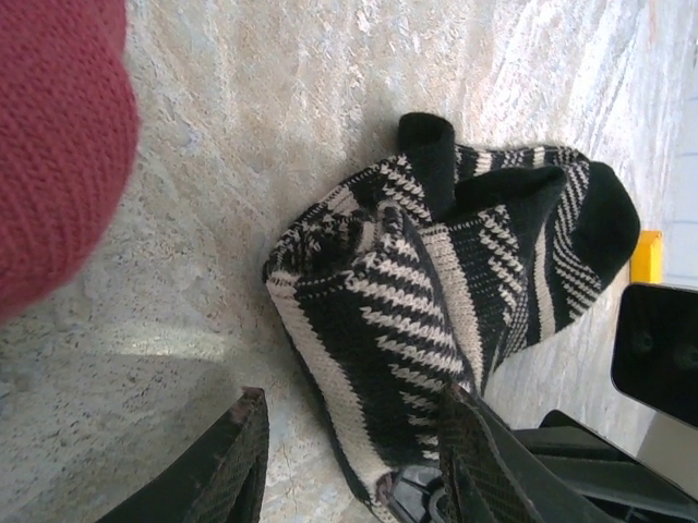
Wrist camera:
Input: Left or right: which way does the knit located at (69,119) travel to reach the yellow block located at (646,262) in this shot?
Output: Right
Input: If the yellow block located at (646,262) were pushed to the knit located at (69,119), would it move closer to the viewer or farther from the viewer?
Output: Closer
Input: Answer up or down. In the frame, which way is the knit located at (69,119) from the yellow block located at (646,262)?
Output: Up
